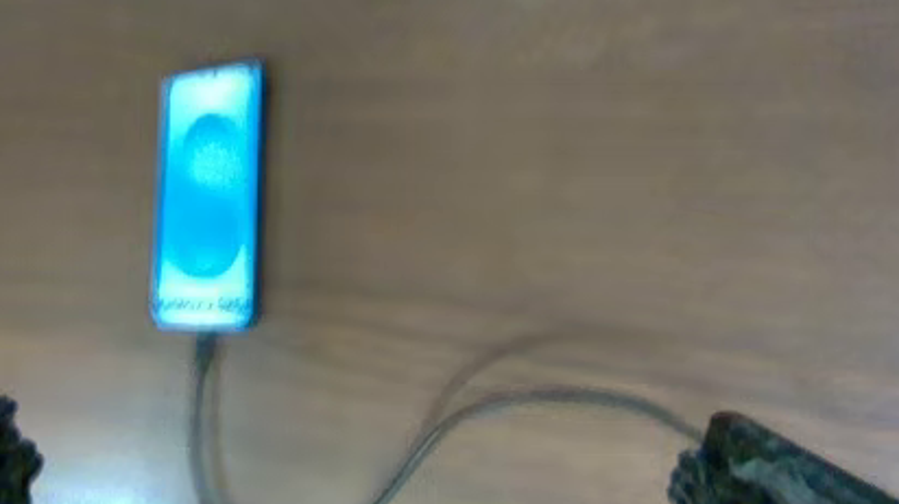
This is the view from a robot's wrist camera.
In the pointing direction, the distance still to close between the jaws and the phone seen at (212, 97) is 34.5 centimeters.
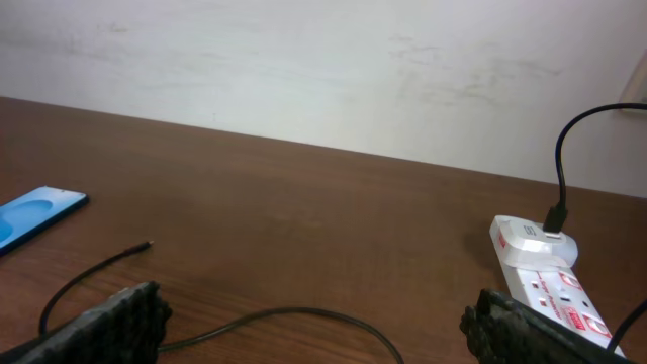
In the pointing direction, the distance still to close between the jaws and the white adapter seen at (538, 254) is 19.9 centimeters.
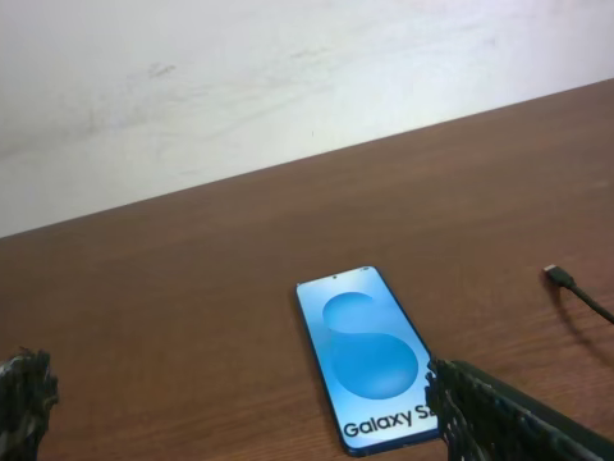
In the pointing direction, the distance still to close between the jaws and the phone seen at (367, 343) is 16.8 centimeters.
